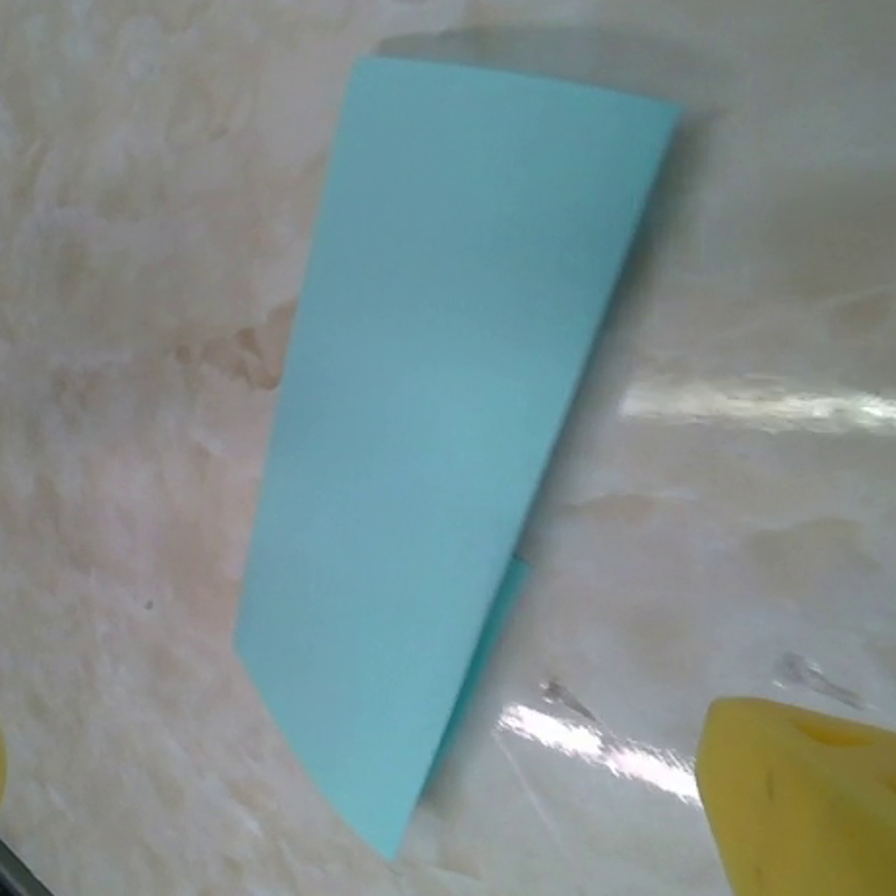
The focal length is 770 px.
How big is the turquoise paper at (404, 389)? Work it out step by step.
True size ~ 19.9 cm
Endpoints: (280, 725), (522, 76)
Size in pixels = sqrt((522 - 280)**2 + (725 - 76)**2) = 693 px
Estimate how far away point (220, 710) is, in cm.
27.4
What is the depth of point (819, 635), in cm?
14.1
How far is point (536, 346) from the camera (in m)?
0.177
